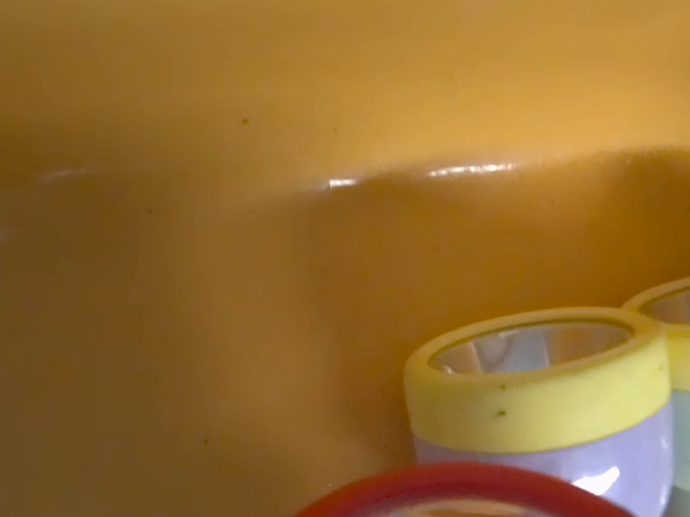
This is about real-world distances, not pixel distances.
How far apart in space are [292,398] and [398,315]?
0.026 metres

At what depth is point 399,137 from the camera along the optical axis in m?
0.116

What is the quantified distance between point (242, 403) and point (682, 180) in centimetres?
10.3

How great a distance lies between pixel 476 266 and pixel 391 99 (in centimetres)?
3.4

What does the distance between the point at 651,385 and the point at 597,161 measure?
5.5 centimetres

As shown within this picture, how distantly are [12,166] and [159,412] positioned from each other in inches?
1.65

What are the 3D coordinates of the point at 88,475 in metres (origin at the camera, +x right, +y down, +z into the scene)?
(-0.045, 0.037, 0.110)

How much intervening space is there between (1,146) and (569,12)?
0.089 metres

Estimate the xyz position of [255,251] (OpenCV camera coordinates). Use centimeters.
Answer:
(-1.5, 0.0, 11.5)

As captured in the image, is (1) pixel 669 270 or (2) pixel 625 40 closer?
(2) pixel 625 40

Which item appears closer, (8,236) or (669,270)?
(8,236)

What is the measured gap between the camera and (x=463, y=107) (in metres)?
0.115

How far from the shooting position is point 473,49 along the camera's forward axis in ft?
0.349

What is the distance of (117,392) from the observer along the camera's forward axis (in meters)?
0.111

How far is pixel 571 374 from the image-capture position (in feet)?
0.268

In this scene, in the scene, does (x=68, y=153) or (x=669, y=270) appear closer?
(x=68, y=153)

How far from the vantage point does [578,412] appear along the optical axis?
8.1 centimetres

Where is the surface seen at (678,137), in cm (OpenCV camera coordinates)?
(6.9, -2.3, 12.1)

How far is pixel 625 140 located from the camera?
123mm

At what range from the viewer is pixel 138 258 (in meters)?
0.111

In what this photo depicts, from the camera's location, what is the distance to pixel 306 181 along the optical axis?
0.378 ft
